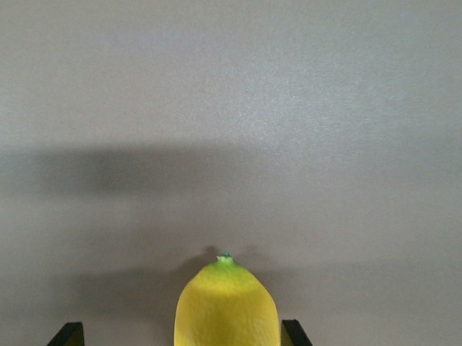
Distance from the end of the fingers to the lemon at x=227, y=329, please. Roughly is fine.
2 cm
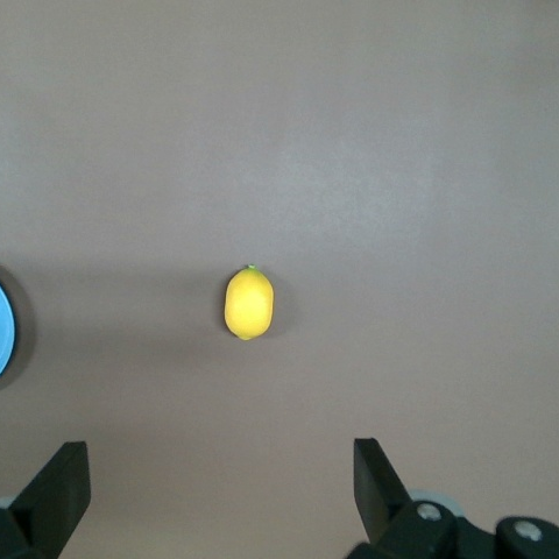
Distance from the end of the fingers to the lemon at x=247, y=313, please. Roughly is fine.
37 cm
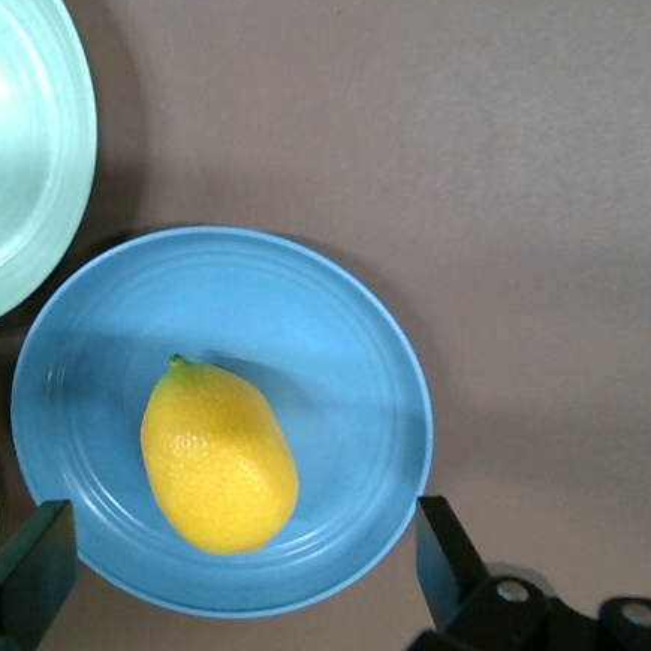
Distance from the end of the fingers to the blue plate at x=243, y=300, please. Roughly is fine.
12 cm
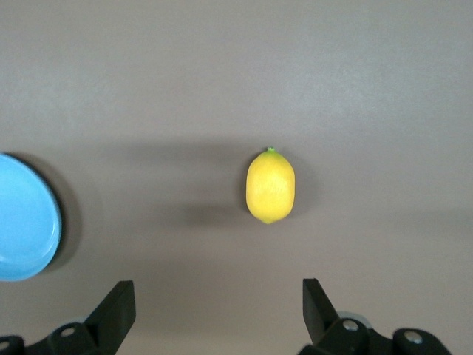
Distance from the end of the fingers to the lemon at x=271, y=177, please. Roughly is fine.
18 cm
